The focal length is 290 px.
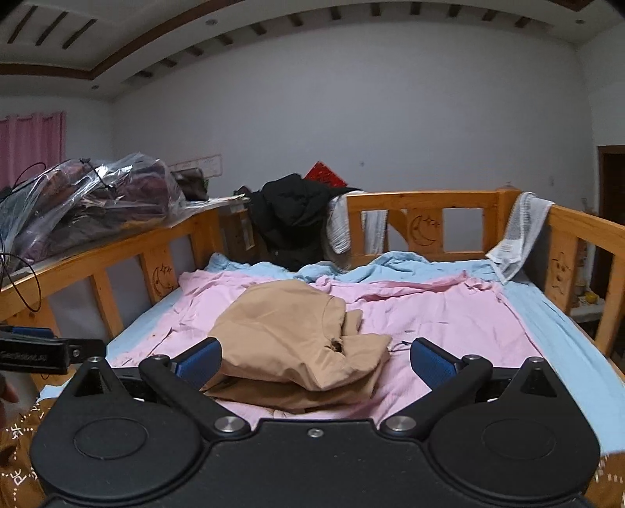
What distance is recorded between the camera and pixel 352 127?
2.234m

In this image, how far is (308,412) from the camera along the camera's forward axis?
1.225ft

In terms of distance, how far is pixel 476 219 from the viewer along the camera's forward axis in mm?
2178

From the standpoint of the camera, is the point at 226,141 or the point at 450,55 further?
the point at 226,141

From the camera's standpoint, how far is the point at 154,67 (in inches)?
90.60

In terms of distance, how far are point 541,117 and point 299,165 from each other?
7.617ft

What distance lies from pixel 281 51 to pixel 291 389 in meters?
2.788

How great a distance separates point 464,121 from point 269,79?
5.770 ft

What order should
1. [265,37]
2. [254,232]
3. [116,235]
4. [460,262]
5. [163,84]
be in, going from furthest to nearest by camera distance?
[163,84], [265,37], [254,232], [460,262], [116,235]

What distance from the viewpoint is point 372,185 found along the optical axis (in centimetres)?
234.9

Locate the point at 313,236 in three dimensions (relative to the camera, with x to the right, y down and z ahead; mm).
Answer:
(-14, -145, 1262)

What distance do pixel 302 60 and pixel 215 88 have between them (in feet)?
2.976

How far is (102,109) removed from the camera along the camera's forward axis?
7.886 ft

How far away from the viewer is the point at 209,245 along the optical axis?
1.014 meters

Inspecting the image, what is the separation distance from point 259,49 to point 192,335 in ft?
8.974

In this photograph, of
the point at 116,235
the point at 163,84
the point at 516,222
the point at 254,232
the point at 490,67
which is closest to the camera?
the point at 116,235

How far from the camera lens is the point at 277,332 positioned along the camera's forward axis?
0.502m

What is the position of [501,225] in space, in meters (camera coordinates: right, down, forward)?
(0.581, -0.139, 0.777)

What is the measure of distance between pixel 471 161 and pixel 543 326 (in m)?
2.062

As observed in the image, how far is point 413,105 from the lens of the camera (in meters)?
2.051

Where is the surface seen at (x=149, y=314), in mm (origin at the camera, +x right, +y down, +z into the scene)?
(-460, 123, 696)

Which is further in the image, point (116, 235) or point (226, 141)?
point (226, 141)

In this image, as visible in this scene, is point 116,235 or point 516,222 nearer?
point 116,235
